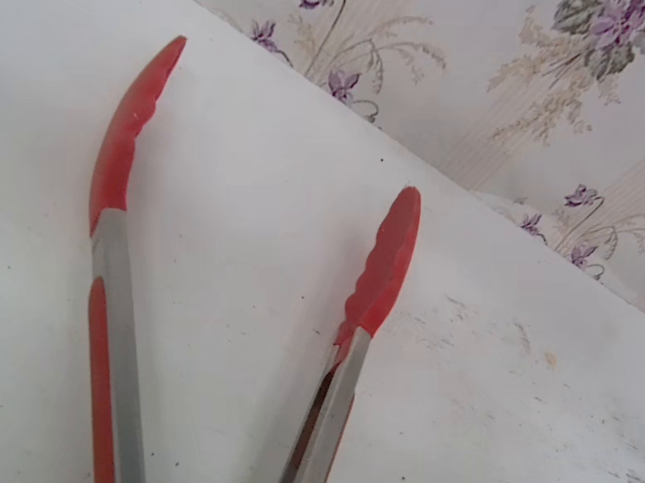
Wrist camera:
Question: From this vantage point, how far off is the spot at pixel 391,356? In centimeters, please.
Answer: Depth: 23.4 centimeters.

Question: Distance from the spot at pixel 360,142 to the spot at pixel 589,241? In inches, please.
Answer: I'd say 8.9 inches.

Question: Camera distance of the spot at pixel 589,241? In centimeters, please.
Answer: Somewhere near 44.5 centimeters.

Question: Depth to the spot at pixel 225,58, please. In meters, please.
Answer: About 0.281 meters from the camera.

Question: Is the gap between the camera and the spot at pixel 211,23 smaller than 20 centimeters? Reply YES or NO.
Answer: NO.

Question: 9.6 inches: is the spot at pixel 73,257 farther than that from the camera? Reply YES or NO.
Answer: NO.

